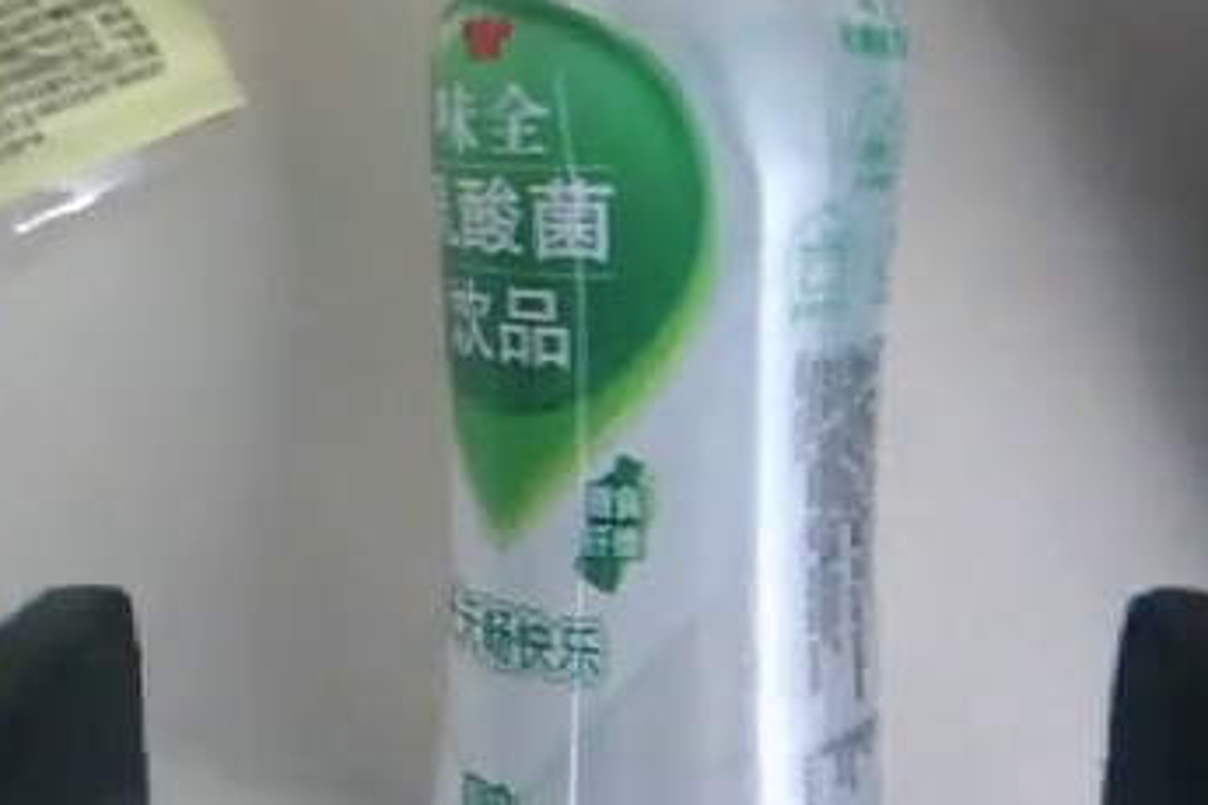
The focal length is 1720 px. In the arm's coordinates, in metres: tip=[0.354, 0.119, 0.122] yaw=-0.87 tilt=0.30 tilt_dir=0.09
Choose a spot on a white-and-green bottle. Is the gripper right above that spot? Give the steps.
White-and-green bottle: pixel (628, 376)
Going straight down, the gripper lands at: (485, 420)
Offset right in the image ≈ 0.015 m
Offset up in the image ≈ 0.007 m
Image right, in the arm's axes = (cos(yaw), sin(yaw)) = (cos(-0.87), sin(-0.87)) = (0.645, -0.764)
Image up, in the arm's axes = (-sin(yaw), cos(yaw)) = (0.764, 0.645)
Move = offset right · image right + offset up · image up = 0.015 · (0.645, -0.764) + 0.007 · (0.764, 0.645) = (0.015, -0.007) m
New position = tip + move = (0.354, 0.119) + (0.015, -0.007) = (0.369, 0.112) m
Distance to move = √(0.015² + (-0.007)²) = 0.017 m
Lined up (within 0.02 m)? 0.017 < 0.02, so yes
